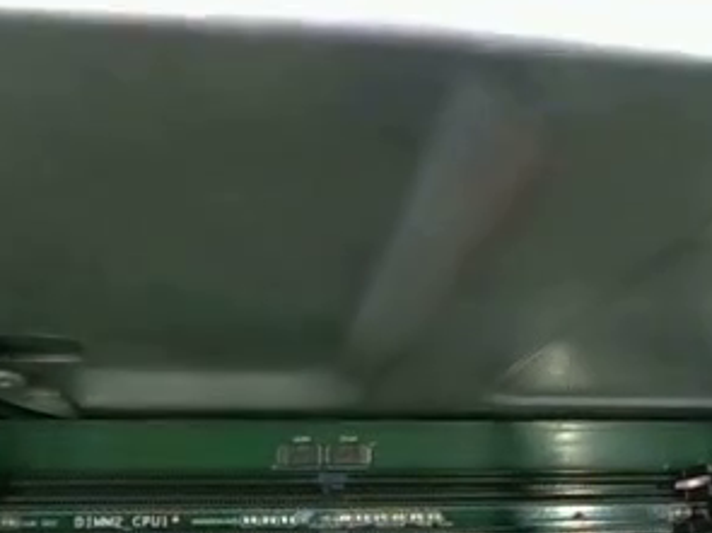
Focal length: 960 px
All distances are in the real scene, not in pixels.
The segment joining the point at column 435, row 1 and the point at column 377, row 490 has a length of 14.9 cm.
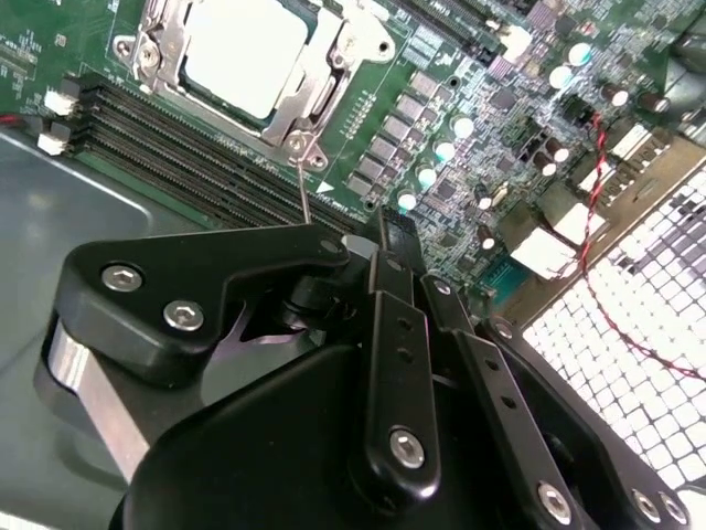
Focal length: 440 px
The segment joining the point at column 305, row 117 and the point at column 516, row 40 has a length of 8.7 cm.
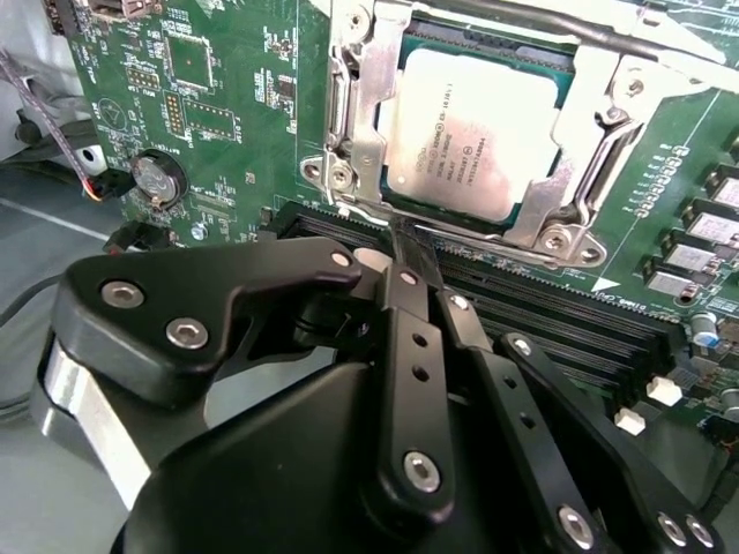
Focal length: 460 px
The segment joining the point at column 693, row 89 and the point at column 265, row 304 has a length of 10.9 cm.
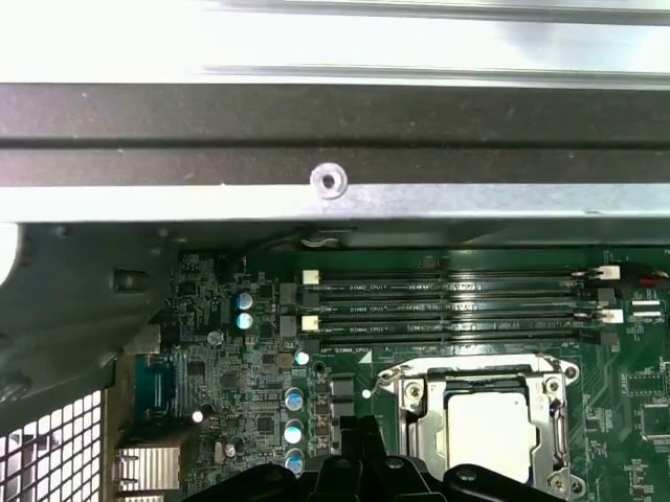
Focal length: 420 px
The segment joining the point at column 554, row 367 and the point at column 560, row 371 has a length of 0.3 cm.
